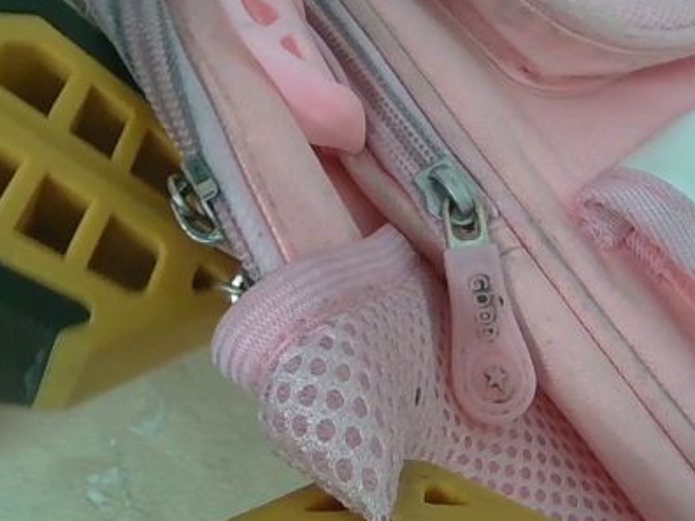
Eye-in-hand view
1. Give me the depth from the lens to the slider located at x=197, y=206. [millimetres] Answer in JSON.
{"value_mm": 106}
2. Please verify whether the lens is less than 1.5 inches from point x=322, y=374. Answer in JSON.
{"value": false}
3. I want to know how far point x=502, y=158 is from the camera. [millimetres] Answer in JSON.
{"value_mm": 133}
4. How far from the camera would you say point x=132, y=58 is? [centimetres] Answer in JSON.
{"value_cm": 11.2}
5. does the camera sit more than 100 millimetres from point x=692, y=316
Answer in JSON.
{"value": true}
